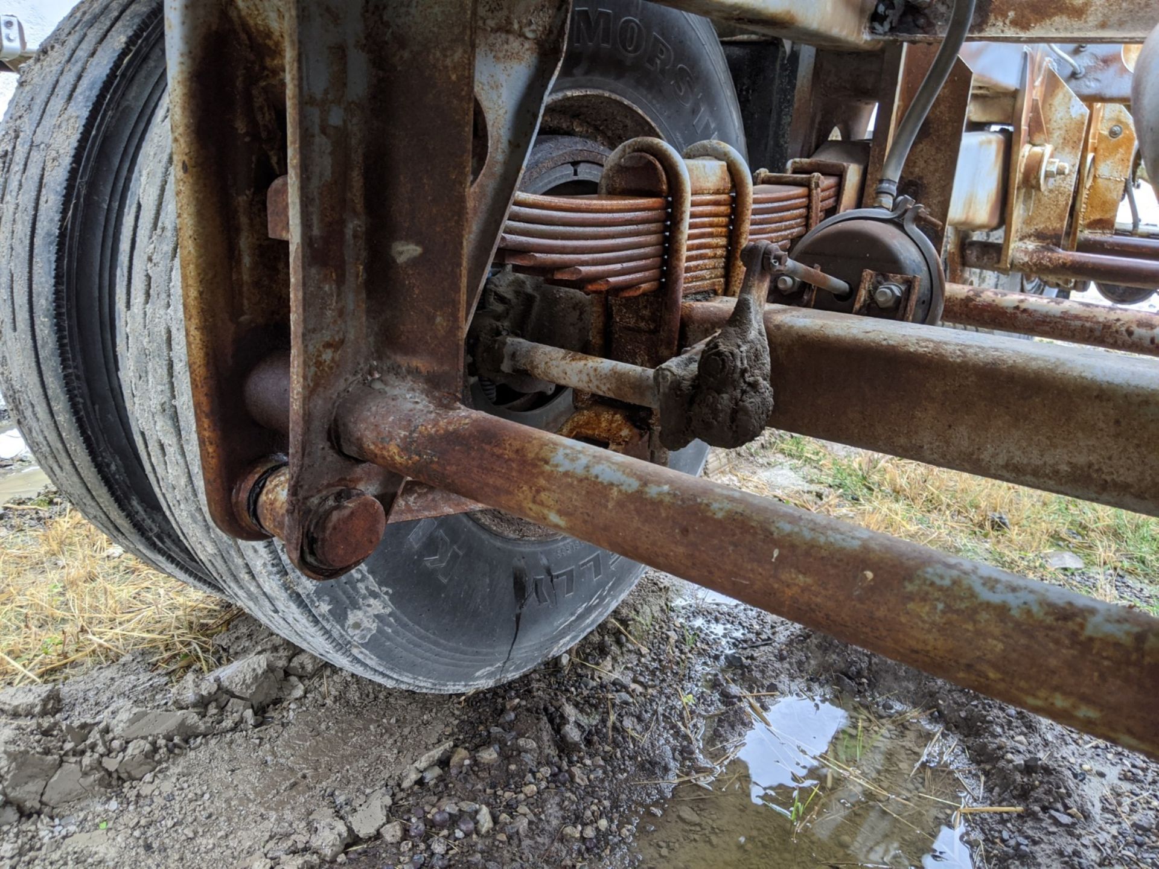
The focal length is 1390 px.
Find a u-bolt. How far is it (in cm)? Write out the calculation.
Position in the image: (676, 226)
Endpoints: (652, 138), (678, 349)
Span in the image = √((678 − 652)² + (349 − 138)²) = 213 px
True span ≈ 24.6 cm
Depth = focal length × true span ÷ span in the image = 1390 × 24.6 ÷ 213 = 160.5 cm
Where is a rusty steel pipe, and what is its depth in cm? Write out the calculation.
Position in the image: (581, 371)
Endpoints: (502, 351), (657, 391)
Span in the image = √((657 − 502)² + (391 − 351)²) = 160 px
True span ≈ 17.1 cm
Depth = focal length × true span ÷ span in the image = 1390 × 17.1 ÷ 160 = 148.6 cm
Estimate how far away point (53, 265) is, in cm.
163.5
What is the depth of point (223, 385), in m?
1.310
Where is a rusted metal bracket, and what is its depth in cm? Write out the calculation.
Position in the image: (724, 371)
Endpoints: (681, 448), (775, 246)
Span in the image = √((775 − 681)² + (448 − 246)²) = 223 px
True span ≈ 21.4 cm
Depth = focal length × true span ÷ span in the image = 1390 × 21.4 ÷ 223 = 133.4 cm
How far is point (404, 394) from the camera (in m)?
1.290
